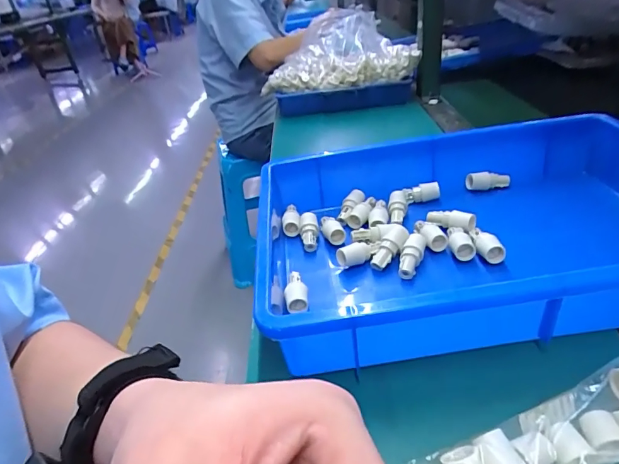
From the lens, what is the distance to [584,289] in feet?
0.976

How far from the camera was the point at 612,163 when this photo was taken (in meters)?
0.531

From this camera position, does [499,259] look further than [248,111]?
No

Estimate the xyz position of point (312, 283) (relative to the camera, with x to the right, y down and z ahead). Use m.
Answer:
(0.004, 0.053, 0.441)

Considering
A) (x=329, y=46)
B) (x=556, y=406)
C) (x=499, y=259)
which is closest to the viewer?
(x=556, y=406)

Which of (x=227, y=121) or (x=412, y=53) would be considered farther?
(x=227, y=121)

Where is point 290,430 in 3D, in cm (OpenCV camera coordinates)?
(-0.6, 5.8, 12.6)

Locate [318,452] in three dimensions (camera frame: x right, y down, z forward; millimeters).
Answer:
(3, 63, 121)

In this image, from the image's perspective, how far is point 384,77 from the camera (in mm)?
883

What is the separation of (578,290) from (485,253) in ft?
0.426

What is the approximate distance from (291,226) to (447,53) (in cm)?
94.4

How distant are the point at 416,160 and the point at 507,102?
0.703 metres

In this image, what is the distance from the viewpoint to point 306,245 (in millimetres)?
480

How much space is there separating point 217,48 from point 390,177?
97.8 cm

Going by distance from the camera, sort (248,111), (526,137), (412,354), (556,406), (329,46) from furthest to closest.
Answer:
1. (248,111)
2. (329,46)
3. (526,137)
4. (412,354)
5. (556,406)

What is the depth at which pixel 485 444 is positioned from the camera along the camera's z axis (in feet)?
0.827

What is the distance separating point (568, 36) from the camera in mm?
1015

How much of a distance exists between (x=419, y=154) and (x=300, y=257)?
0.650ft

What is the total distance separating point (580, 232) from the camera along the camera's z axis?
0.517 m

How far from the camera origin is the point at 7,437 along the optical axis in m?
0.206

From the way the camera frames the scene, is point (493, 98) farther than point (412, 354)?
Yes

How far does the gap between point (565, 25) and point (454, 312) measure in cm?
99.3

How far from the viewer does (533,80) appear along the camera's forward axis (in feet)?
3.493
